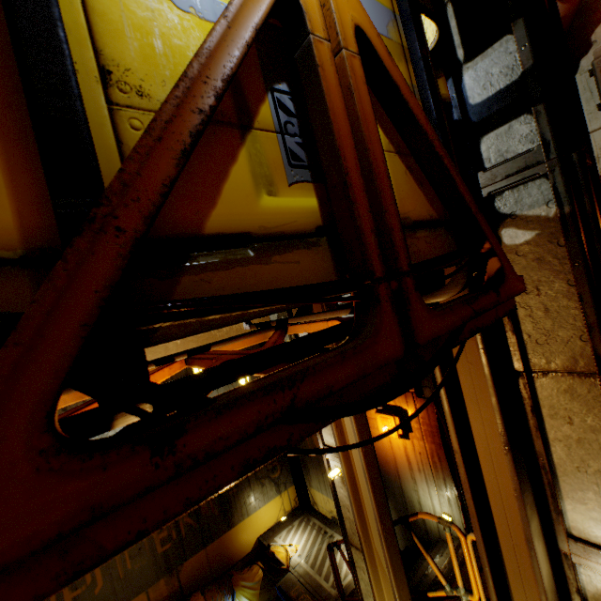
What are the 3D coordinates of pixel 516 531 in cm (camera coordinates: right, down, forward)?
(193, 207, 269)

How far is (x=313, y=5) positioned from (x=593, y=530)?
3754 mm

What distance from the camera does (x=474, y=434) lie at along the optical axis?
2811 mm

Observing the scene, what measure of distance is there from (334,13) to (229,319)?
116cm

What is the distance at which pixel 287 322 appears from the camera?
321cm

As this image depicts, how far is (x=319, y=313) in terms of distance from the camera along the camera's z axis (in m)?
2.76

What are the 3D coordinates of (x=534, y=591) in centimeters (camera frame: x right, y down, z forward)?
(208, 257, 266)

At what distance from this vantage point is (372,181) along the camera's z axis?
3.59 feet

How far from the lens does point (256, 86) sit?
3.38ft

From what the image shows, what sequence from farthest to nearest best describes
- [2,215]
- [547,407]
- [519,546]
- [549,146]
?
1. [519,546]
2. [547,407]
3. [549,146]
4. [2,215]

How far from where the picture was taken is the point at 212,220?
0.87 m

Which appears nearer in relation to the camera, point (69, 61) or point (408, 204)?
point (69, 61)

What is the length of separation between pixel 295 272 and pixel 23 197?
692 mm

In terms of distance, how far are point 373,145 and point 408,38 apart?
1127 millimetres

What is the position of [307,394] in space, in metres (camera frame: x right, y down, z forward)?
(0.02, 0.25, 0.78)

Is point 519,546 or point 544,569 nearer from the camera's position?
point 544,569

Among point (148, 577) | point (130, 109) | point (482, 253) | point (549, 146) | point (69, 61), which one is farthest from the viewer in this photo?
point (148, 577)

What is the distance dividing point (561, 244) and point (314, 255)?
6.85 feet

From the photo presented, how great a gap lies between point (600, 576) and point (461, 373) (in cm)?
173

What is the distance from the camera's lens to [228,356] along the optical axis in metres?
2.21

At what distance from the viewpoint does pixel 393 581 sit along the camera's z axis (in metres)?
3.86

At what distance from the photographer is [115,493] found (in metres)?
0.52

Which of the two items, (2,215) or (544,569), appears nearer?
(2,215)
